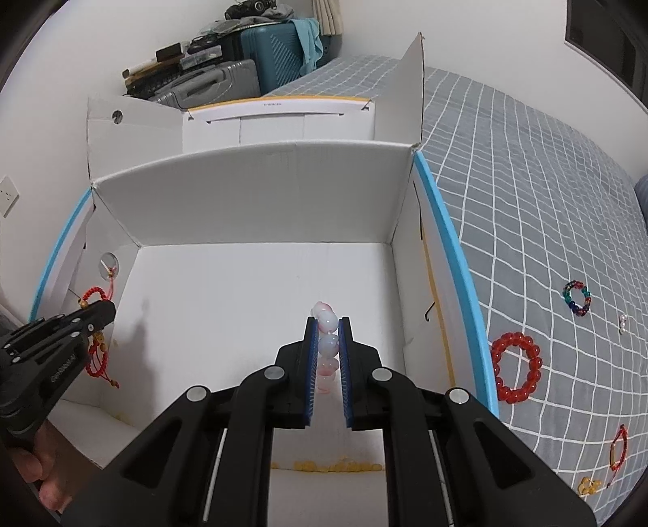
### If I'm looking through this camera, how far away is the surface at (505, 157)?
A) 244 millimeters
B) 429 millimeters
B

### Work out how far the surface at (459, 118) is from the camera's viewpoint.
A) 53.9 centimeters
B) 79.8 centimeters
A

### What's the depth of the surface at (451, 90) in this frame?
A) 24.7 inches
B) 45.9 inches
A

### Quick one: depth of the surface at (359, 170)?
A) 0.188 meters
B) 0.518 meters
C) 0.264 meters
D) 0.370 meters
A

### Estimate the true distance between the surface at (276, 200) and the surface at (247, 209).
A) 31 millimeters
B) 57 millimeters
A

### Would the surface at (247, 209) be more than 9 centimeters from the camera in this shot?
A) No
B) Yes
B

